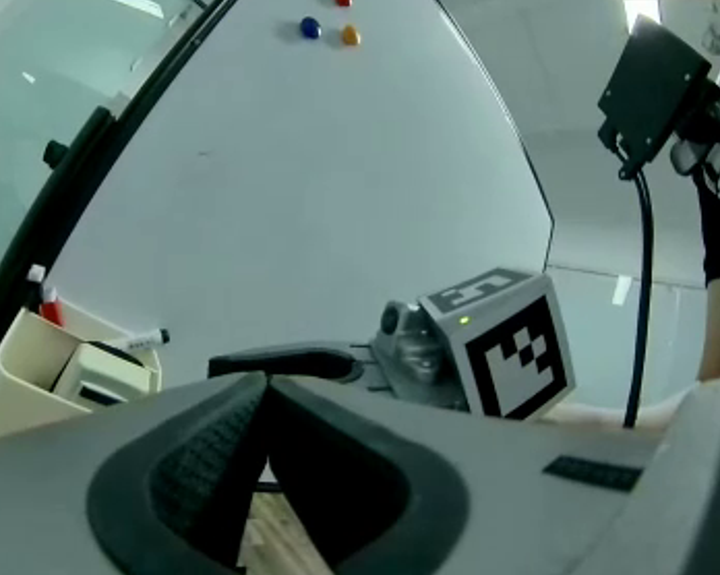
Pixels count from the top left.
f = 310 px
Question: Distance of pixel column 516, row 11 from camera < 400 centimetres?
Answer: yes

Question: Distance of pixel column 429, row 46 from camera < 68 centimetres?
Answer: yes

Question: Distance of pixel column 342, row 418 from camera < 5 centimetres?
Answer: no

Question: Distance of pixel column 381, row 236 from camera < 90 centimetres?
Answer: yes

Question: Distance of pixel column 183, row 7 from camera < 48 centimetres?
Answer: no

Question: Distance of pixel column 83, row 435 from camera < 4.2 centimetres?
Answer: no

